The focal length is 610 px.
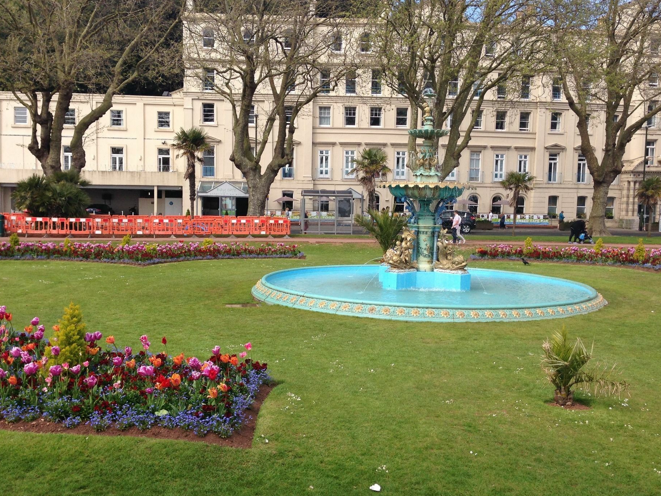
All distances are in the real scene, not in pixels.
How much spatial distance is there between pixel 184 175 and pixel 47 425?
130 feet

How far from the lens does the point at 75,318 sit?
648 centimetres

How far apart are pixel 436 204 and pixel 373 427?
31.3 feet

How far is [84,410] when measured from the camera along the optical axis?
5.79m

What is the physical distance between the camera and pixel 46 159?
31248 millimetres

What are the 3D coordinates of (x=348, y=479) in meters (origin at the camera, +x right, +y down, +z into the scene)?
(0.15, 1.94, 5.07)

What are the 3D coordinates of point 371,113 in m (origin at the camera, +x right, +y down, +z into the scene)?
(3.43, -11.11, 50.30)

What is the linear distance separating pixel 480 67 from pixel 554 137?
28.5 m

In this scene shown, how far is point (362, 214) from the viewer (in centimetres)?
3303

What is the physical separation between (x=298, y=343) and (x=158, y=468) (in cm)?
446

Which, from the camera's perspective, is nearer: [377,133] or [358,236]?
[358,236]

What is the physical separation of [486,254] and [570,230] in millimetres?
23645

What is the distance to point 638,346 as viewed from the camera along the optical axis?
983cm

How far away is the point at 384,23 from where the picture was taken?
26981mm

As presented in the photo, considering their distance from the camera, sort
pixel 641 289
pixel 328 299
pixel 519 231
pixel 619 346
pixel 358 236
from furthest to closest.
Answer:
pixel 519 231
pixel 358 236
pixel 641 289
pixel 328 299
pixel 619 346

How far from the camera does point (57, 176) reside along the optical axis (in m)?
30.2

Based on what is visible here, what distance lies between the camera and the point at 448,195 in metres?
14.6

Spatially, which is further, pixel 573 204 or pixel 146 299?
pixel 573 204

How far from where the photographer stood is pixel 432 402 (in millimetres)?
6881

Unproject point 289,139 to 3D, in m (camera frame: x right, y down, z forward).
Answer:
(-2.31, -6.07, 33.80)

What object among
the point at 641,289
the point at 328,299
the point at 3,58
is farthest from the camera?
the point at 3,58

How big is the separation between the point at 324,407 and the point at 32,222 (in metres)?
26.0
